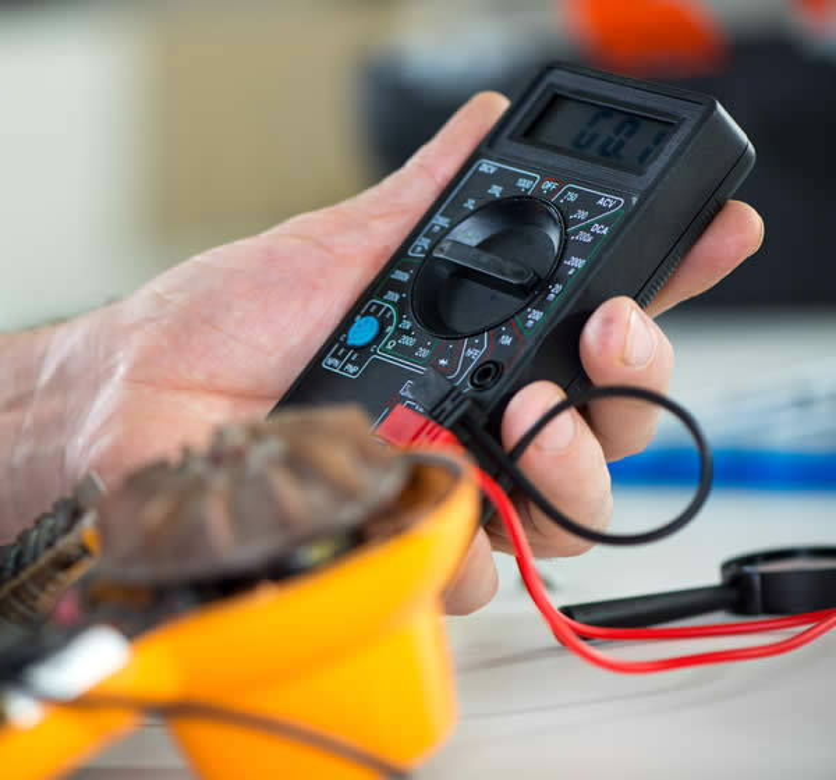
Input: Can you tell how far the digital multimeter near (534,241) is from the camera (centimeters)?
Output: The camera is 41.8 centimeters from the digital multimeter near (534,241).
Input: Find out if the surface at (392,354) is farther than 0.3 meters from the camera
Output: yes
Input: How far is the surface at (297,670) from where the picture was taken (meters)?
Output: Estimated at 0.276 meters.
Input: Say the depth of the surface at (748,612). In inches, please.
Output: It's about 15.1 inches away.
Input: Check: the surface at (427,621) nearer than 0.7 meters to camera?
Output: yes
